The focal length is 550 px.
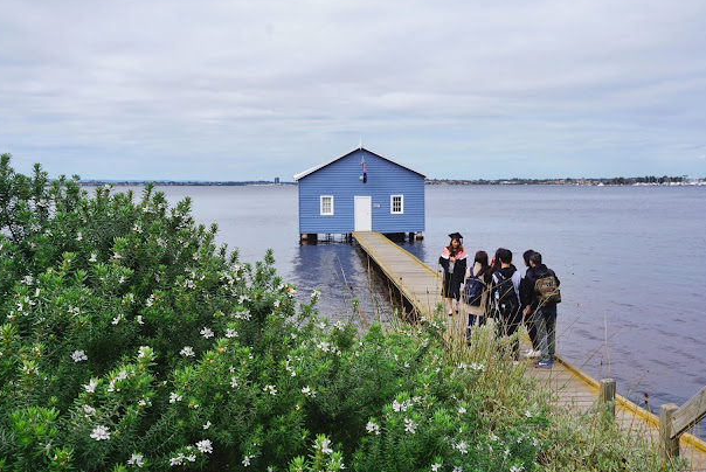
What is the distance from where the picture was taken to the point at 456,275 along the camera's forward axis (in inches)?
423

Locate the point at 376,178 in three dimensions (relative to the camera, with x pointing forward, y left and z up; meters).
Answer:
(35.26, -1.54, 3.70)

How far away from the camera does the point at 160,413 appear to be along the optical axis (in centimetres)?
290

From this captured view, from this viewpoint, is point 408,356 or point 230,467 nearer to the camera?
point 230,467

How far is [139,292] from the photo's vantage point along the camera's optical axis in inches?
149

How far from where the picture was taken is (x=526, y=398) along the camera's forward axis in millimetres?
5808

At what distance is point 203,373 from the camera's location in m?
2.80

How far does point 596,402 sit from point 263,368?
14.2 ft

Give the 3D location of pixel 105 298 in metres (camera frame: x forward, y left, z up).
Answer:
(3.32, 1.48, -0.38)

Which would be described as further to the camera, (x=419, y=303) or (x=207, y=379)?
(x=419, y=303)

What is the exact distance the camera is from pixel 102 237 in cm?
419

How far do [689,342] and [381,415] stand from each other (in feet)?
49.9

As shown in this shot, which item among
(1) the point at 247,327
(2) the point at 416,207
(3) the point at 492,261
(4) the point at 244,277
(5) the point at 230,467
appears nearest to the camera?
(5) the point at 230,467

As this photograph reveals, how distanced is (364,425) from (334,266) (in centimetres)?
2556

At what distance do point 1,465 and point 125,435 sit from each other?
1.50 feet

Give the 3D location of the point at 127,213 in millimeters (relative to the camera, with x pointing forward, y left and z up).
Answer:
(4414, 1792, 181)

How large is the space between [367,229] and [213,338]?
1270 inches

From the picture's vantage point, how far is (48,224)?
13.8 ft

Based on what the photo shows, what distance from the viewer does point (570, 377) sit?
25.8ft

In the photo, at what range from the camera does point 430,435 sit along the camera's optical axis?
9.21ft

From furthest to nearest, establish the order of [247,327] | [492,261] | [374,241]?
[374,241] → [492,261] → [247,327]

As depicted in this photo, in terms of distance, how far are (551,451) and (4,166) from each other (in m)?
5.37

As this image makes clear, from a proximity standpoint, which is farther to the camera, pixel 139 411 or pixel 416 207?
pixel 416 207
